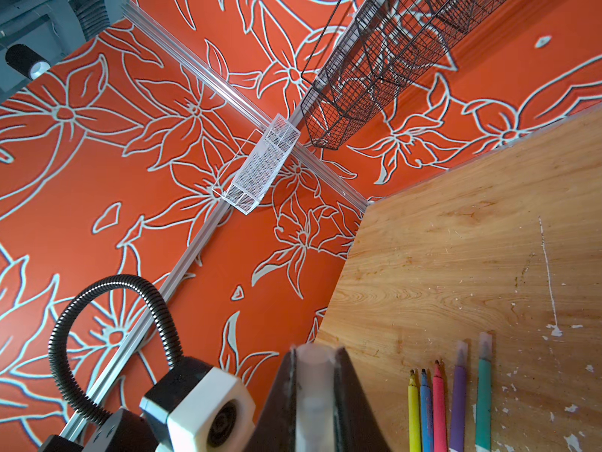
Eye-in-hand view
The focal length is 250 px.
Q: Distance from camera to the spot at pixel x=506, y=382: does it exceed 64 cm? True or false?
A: false
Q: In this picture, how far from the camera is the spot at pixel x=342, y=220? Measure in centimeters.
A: 93.7 cm
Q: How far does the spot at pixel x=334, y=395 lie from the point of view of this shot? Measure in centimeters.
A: 8.2 cm
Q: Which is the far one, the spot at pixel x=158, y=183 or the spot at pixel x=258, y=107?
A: the spot at pixel x=258, y=107
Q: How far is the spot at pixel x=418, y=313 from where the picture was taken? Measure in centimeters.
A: 48.4 cm
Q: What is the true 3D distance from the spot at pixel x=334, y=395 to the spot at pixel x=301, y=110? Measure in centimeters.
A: 73.6 cm
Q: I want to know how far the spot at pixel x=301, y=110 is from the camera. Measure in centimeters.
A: 72.2 cm
